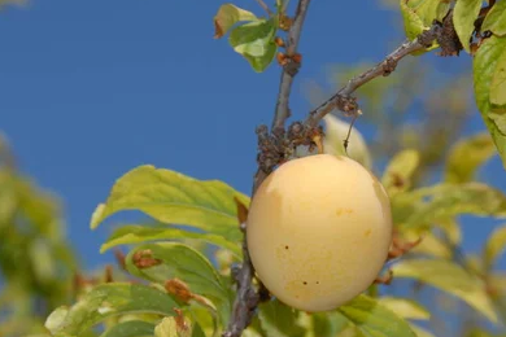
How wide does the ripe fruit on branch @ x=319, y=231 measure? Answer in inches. Something like 1.5 inches.
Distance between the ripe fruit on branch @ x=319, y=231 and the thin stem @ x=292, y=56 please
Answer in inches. Somewhere around 1.9 inches.
